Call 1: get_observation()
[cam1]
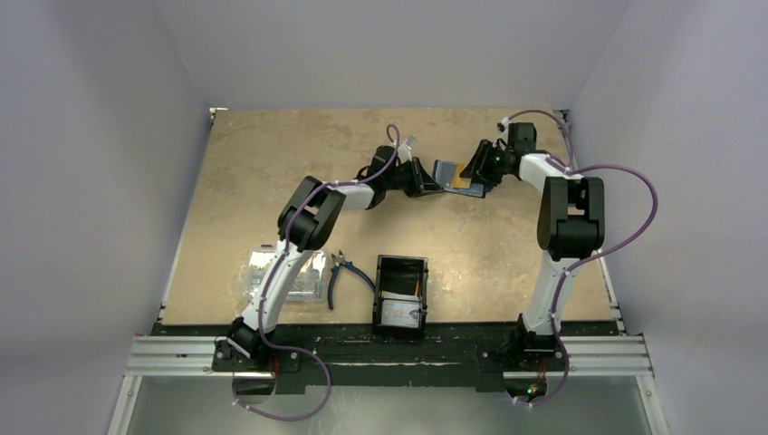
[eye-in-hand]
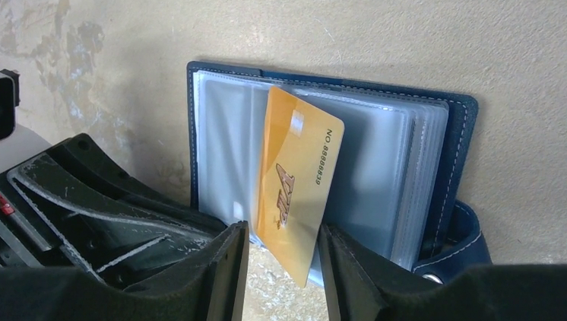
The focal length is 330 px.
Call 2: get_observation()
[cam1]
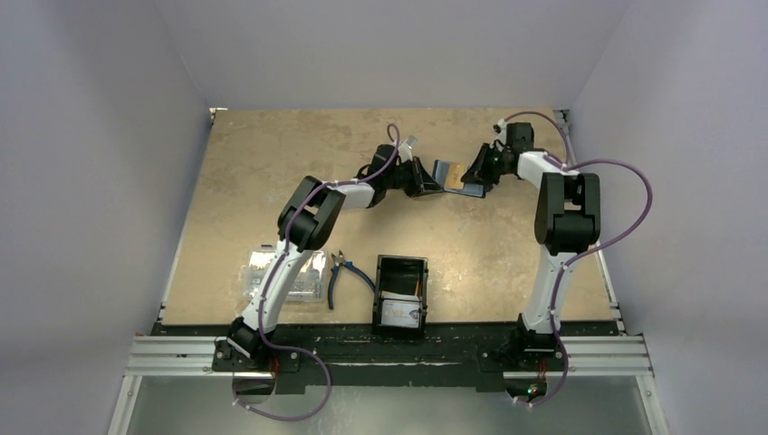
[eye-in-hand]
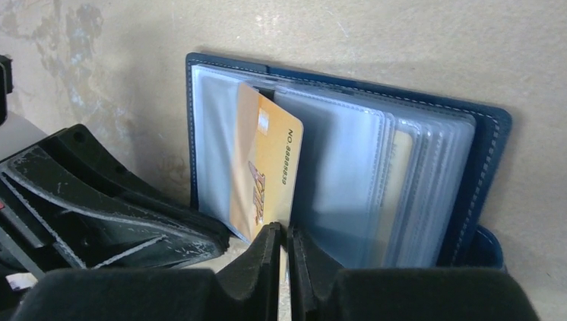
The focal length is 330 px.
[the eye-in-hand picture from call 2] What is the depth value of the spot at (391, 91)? Roughly 13 cm
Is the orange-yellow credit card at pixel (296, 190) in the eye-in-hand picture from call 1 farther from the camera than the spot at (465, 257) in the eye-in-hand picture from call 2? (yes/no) Yes
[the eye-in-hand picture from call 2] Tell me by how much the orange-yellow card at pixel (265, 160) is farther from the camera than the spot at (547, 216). Roughly 4 cm
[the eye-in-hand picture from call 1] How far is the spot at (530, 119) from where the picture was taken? Roughly 12 cm
